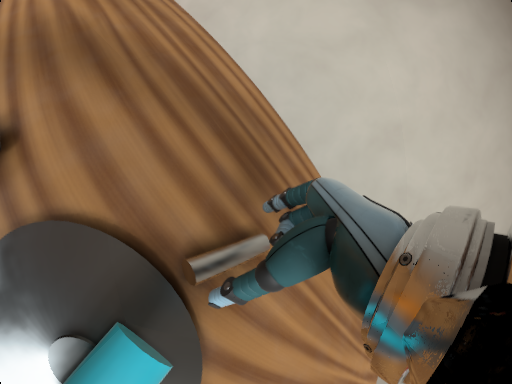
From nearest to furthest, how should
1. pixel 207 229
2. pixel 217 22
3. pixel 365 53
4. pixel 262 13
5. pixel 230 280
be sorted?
pixel 230 280
pixel 207 229
pixel 365 53
pixel 262 13
pixel 217 22

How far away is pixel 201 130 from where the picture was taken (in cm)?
21.2

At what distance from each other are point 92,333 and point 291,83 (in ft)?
3.094

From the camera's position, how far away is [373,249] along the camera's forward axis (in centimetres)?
5.3

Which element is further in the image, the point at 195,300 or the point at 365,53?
the point at 365,53

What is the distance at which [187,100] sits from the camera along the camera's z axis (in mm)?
213

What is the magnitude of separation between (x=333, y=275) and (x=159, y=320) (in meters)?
0.115

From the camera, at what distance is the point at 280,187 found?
0.281 metres

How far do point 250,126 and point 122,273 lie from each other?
0.259 m

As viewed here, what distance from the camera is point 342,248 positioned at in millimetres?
63

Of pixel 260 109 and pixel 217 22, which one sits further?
pixel 217 22

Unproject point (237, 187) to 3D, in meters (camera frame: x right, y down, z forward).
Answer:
(-0.021, -0.005, 0.219)

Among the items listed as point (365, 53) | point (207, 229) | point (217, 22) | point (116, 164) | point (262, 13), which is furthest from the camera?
point (217, 22)

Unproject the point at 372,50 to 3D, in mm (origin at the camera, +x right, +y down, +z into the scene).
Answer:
(473, -575, 528)

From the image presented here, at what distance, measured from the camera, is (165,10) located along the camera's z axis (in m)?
0.255

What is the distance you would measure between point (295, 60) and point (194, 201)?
2.694 ft

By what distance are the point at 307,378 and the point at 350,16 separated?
1.071 m

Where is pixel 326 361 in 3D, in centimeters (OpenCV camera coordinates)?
(11.1, 26.7, 20.4)

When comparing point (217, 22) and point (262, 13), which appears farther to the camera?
point (217, 22)

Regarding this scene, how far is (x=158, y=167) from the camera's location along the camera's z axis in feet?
0.516

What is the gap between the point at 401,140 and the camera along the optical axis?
2.171 ft

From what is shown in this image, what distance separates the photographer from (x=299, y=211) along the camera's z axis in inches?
5.61

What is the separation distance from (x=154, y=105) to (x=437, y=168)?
1068 millimetres
